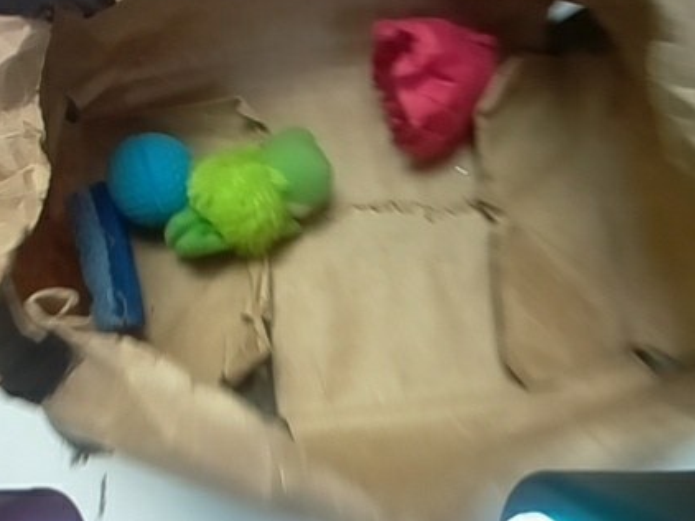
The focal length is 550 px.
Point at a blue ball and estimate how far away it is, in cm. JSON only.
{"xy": [149, 177], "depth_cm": 22.6}
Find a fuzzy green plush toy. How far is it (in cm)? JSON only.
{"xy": [252, 195], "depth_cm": 22.2}
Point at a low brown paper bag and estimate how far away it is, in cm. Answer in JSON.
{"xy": [203, 426], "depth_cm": 12.1}
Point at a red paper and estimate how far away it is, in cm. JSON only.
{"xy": [432, 81], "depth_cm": 21.6}
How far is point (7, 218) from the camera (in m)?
0.146
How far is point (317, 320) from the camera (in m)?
0.246
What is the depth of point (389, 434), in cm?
23.3
